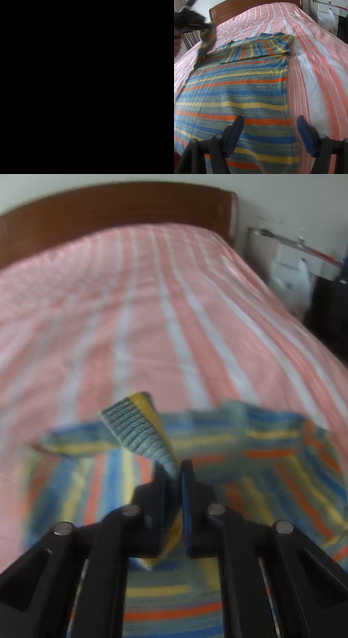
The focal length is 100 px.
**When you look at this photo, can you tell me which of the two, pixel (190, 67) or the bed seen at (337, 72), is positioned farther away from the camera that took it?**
pixel (190, 67)

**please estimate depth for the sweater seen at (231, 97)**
17.6 cm

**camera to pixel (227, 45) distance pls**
42.7 cm

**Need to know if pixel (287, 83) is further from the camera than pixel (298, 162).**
yes

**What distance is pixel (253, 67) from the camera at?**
22.9 cm

